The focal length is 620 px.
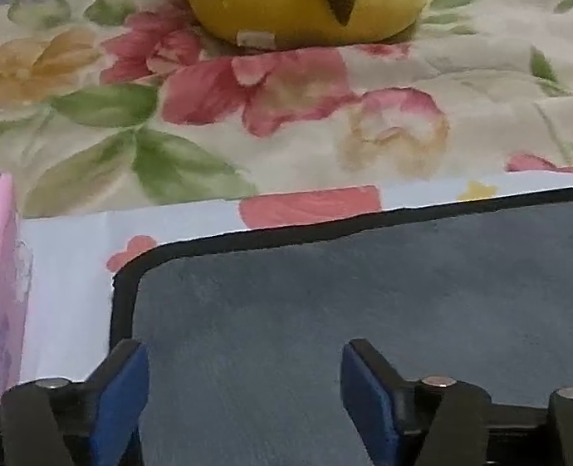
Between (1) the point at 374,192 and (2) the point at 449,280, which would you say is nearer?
(2) the point at 449,280

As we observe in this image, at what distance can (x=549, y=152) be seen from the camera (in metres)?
0.405

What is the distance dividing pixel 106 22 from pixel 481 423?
1.806ft

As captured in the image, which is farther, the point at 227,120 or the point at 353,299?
the point at 227,120

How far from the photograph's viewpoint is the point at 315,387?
22.8 cm

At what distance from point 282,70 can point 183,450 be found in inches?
13.01

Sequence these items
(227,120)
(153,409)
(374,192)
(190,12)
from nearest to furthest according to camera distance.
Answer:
(153,409) → (374,192) → (227,120) → (190,12)

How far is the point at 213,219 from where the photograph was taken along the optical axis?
31.3 centimetres

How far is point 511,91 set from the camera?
465 mm

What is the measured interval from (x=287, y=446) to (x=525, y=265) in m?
0.151

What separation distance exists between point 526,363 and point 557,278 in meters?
0.059

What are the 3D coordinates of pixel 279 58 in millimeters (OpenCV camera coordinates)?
(-5, -135, 468)

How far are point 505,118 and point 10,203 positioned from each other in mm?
348

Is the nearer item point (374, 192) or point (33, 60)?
point (374, 192)

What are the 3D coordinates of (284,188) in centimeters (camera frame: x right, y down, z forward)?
(-0.1, -2.7, 37.2)

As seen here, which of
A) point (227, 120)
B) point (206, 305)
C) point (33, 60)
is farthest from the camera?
point (33, 60)

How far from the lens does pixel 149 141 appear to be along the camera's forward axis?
40.4cm

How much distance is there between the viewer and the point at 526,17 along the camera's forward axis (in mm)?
573

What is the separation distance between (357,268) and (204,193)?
0.409 ft

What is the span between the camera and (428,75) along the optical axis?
481mm

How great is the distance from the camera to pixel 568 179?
1.145 feet

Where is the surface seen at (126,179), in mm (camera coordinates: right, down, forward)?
(-99, -33, 374)

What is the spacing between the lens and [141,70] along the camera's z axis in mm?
481
